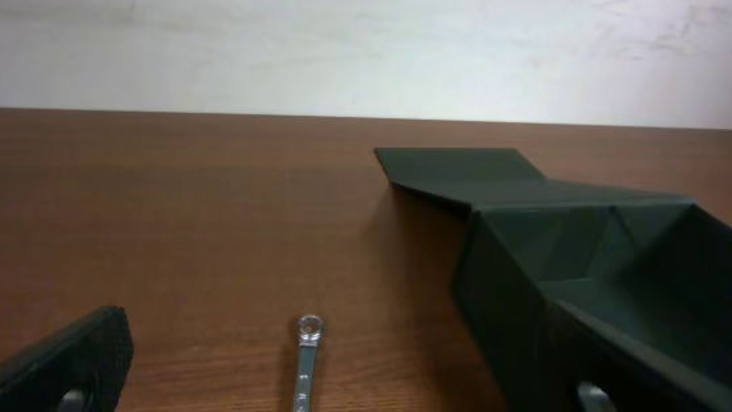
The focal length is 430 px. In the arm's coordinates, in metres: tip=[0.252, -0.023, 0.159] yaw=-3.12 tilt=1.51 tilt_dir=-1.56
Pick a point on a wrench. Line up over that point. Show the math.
Wrench: at (306, 362)
Where the gripper would land: below the image
Error right in the image ≈ -0.003 m
Error up in the image ≈ 0.109 m
Image right, in the arm's axes = (cos(yaw), sin(yaw)) = (cos(-3.12), sin(-3.12)) = (-1.000, -0.022)
Image up, in the arm's axes = (-sin(yaw), cos(yaw)) = (0.022, -1.000)
Move = error right × image right + error up × image up = -0.003 × (-1.000, -0.022) + 0.109 × (0.022, -1.000) = (0.005, -0.109) m
New position = tip + move = (0.252, -0.023) + (0.005, -0.109) = (0.257, -0.132) m
Distance to move = √(0.005² + (-0.109)²) = 0.109 m
Lined up before the move (within 0.02 m)? 0.109 ≥ 0.02, so no
